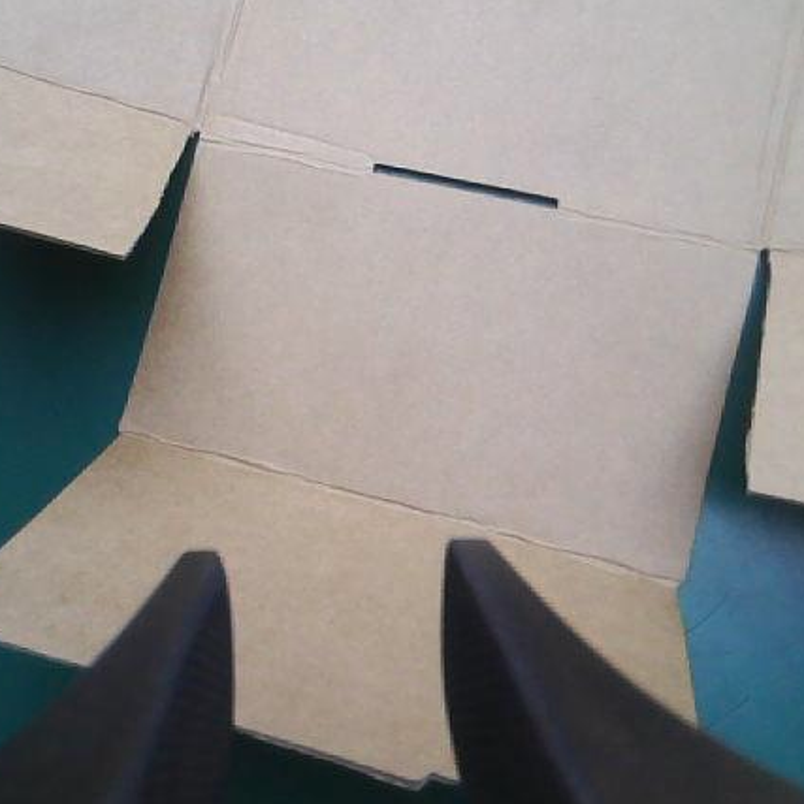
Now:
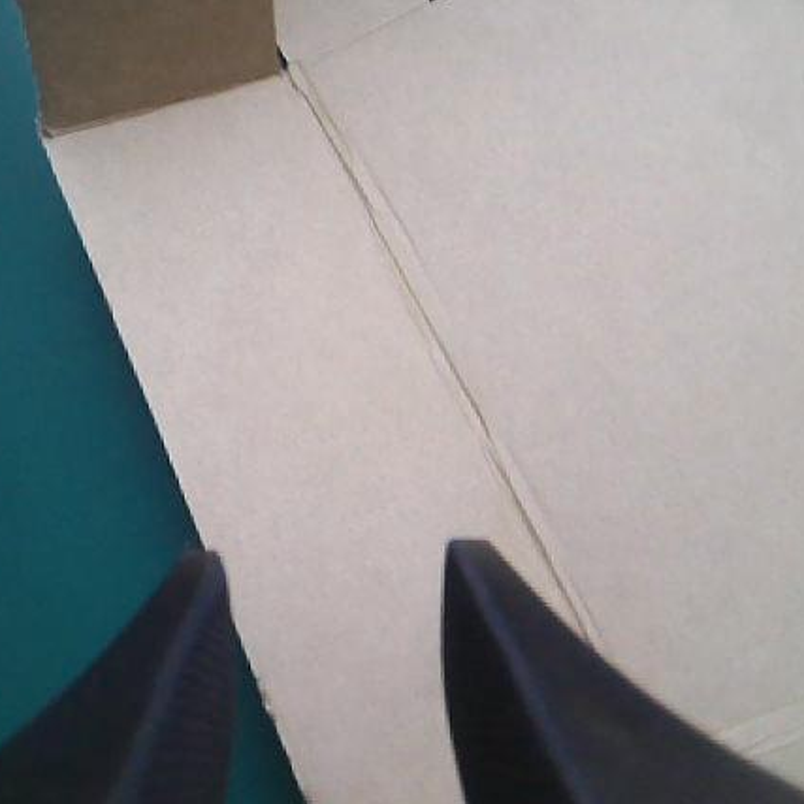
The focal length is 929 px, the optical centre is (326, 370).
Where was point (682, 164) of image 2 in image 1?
out of view
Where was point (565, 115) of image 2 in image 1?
out of view
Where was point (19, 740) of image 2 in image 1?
on the gripper
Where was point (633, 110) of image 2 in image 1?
out of view
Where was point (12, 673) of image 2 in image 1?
out of view
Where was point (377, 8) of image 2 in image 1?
out of view
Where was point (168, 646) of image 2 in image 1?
on the gripper
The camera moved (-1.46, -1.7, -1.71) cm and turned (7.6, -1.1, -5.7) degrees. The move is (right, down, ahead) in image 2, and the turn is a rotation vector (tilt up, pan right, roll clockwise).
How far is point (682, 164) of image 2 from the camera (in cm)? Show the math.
Match in image 1: out of view, so can't triangulate
Depth ~ 32.2 cm
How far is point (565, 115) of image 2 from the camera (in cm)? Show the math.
Match in image 1: out of view, so can't triangulate
Depth ~ 33.3 cm
